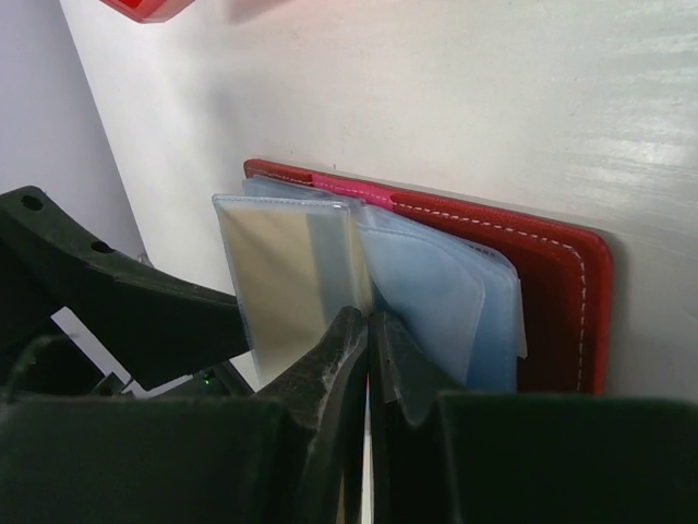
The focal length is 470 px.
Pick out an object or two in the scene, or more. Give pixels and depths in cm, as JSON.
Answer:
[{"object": "gold-yellow card", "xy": [284, 284], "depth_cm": 16.2}, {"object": "card holder", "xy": [564, 296], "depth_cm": 8.9}]

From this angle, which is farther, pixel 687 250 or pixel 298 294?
pixel 298 294

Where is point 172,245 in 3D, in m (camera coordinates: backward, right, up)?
(-0.426, -0.155, 0.015)

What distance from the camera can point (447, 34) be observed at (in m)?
0.095

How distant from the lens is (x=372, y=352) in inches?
4.85

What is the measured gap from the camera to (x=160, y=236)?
1.501 ft

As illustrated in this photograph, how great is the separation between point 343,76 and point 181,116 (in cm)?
17.0

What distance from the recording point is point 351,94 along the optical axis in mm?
129

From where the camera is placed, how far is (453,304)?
0.358 feet

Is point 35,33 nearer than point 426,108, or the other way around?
point 426,108

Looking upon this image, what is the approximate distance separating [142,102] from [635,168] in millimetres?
337

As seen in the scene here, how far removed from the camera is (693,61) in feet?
0.201

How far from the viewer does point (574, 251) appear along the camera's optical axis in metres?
0.084

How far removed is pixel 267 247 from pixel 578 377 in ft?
0.337

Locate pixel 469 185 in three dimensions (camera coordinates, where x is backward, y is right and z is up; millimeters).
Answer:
(-104, 27, 17)

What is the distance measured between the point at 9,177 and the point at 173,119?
36.6 centimetres

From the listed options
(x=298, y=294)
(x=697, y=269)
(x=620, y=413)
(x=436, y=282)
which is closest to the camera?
(x=620, y=413)

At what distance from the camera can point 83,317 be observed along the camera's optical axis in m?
0.200
